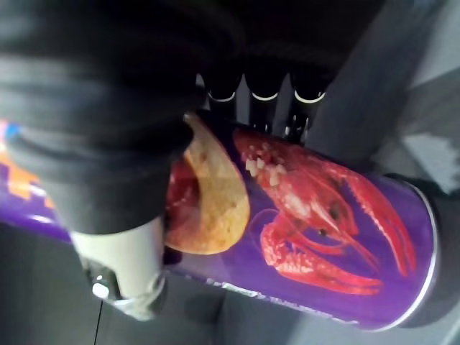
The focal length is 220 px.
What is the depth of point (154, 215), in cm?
6.4
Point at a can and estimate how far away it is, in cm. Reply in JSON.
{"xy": [274, 223], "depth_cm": 8.6}
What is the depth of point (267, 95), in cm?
9.9
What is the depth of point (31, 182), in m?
0.079
